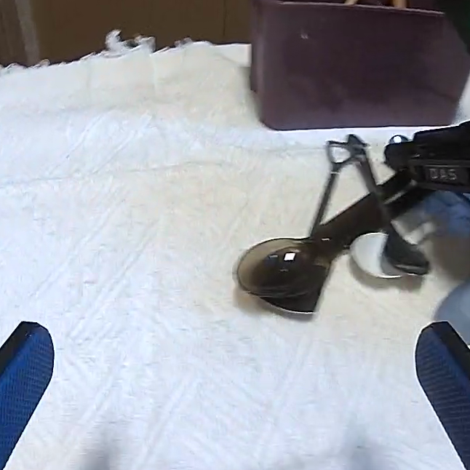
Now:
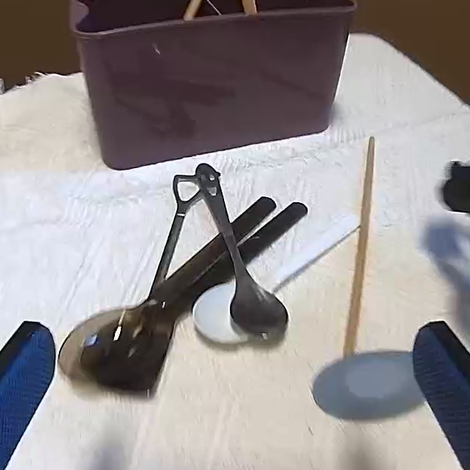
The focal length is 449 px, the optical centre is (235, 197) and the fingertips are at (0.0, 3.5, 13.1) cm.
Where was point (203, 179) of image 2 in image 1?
[353, 147]
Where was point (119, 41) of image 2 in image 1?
[298, 13]
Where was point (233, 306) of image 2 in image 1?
[385, 251]
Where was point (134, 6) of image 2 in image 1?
out of view
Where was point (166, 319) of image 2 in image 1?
[325, 255]
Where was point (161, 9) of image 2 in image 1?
out of view
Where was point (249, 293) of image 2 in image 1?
[397, 243]
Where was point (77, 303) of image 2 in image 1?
[242, 233]
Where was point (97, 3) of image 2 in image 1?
out of view
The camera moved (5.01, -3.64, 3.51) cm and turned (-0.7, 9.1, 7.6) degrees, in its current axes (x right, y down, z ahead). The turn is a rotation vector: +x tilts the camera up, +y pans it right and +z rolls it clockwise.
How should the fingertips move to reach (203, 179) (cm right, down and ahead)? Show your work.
Match in image 1: (353, 147)
Lens distortion: small
Without the rotation = (353, 147) rotated by (0.7, -9.1, -7.6) degrees = (272, 133)
Parallax in x = 272 - 203 = 69 px
Pixels from centre = 272 - 235 = 37 px
Depth = (focal length × move right - pixels from centre × move ahead) / parallax = (449 × 5.01 - 37 × 3.51) / 69 = (2249.49 - 129.87) / 69 = 2119.62 / 69 = 30.7 cm
Right of the camera = (x - centre x) × depth / focal length = (203 - 235) × 30.7 / 449 = -2.2 cm
Down from the camera = (y - centre y) × depth / focal length = (179 - 197) × 30.7 / 449 = -1.2 cm
From the fingertips = (right, down, depth) - fingertips = (-2.2, -1.2, 30.7) - (0.0, 3.5, 13.1) = (-2.2, -4.7, 17.6) cm
Between the fingers? no
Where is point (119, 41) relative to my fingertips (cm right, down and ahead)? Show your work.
Match in image 1: (298, 13)
Lens distortion: too large to triangulate
Estimated depth ≈ 23.9 cm
Right of the camera ≈ -6.6 cm
Down from the camera ≈ -8.9 cm
From the fingertips = (right, down, depth) - fingertips = (-6.6, -8.9, 23.9) - (0.0, 3.5, 13.1) = (-6.6, -12.4, 10.8) cm
Between the fingers? no
